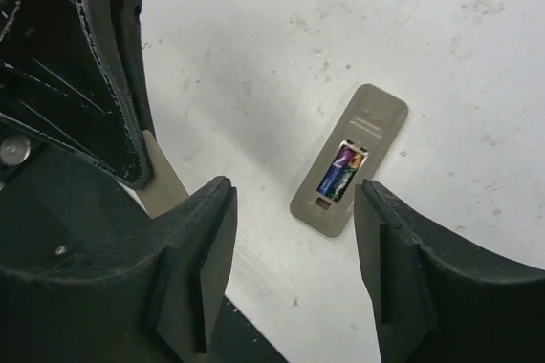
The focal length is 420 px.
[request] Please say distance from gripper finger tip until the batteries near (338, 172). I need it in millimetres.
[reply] 201 millimetres
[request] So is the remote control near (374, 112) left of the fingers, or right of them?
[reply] right
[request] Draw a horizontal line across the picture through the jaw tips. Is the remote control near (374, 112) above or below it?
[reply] above
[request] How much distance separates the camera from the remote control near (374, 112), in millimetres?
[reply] 354 millimetres
